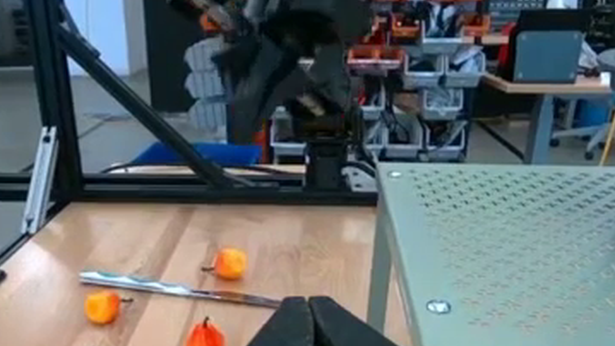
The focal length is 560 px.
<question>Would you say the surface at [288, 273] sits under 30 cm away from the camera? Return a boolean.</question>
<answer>false</answer>
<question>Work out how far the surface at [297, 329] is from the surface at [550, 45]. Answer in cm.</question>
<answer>approximately 240.7 cm</answer>
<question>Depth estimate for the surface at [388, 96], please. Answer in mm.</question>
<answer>approximately 2388 mm</answer>
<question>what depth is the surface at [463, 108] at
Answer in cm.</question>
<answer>approximately 233.1 cm</answer>
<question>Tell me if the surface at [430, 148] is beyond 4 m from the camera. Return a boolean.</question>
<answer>false</answer>
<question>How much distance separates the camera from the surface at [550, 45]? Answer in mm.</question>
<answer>approximately 2257 mm</answer>
